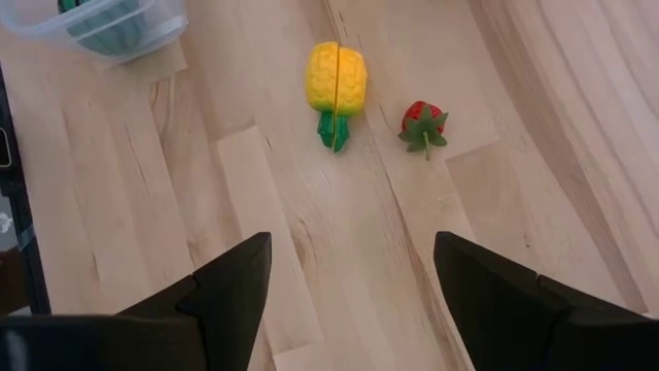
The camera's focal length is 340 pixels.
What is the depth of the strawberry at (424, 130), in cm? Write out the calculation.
True size ≈ 3.6 cm
Edges: (417, 151), (434, 106)
Size in pixels = √((434 - 417)² + (151 - 106)²) = 48 px
Distance = focal length · true size / size in pixels = 340 · 3.6 / 48 = 25.5 cm
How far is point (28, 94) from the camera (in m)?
0.34
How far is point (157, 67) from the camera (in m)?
0.32
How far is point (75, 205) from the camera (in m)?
0.32
